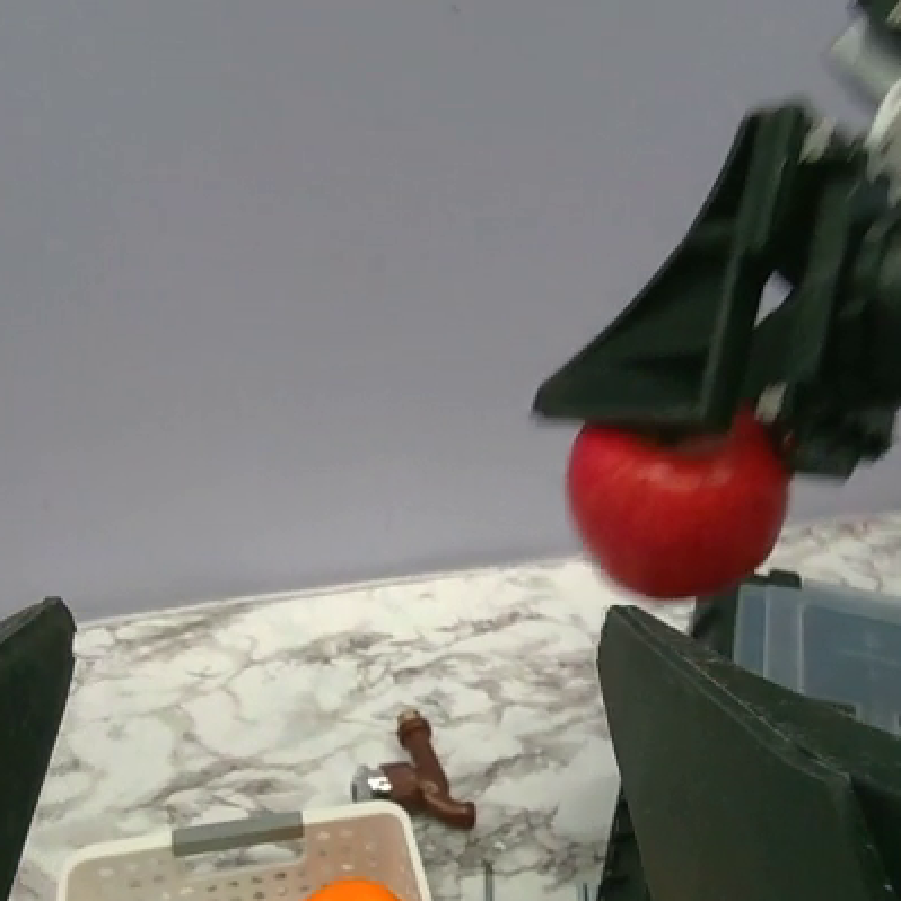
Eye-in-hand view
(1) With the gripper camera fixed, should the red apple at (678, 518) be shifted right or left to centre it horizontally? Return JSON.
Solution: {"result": "left"}
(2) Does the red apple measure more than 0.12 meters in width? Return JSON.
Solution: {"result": false}
